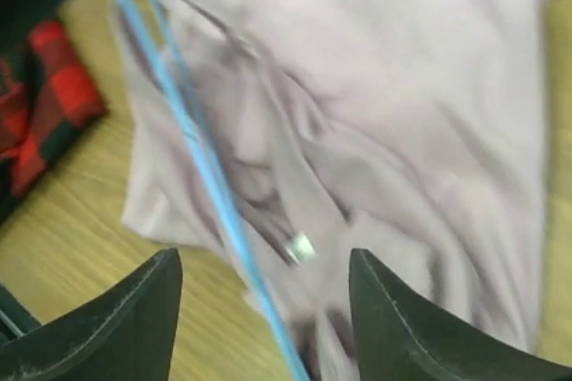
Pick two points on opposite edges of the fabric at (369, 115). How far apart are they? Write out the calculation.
Actual span ~ 19.0 cm
Endpoints: (230, 180), (542, 36)
Apparent span = sqrt((542 - 230)**2 + (180 - 36)**2) = 344 px
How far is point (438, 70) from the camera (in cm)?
29.0
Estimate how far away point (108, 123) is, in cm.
44.2
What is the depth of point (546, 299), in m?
0.27
